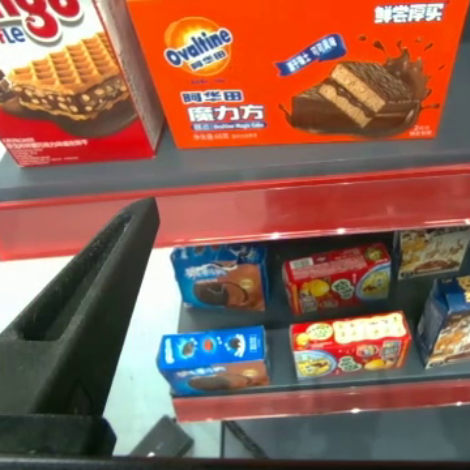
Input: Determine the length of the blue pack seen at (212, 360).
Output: That's around 12.3 centimeters.
